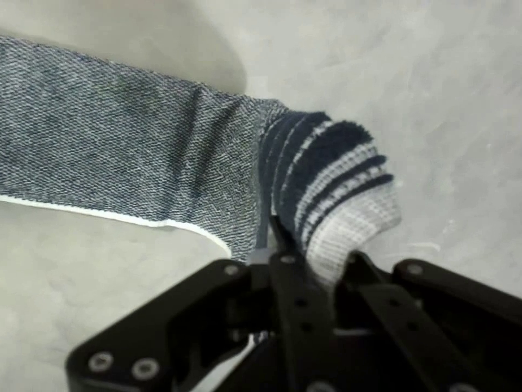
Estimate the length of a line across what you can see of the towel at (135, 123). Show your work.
Physical span ≈ 15.9 cm
Edges: (115, 218), (147, 70)
Span in the image = √((147 − 115)² + (218 − 70)²) = 151 px
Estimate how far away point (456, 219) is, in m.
0.53
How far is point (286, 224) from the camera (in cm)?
14.8
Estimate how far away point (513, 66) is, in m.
0.46
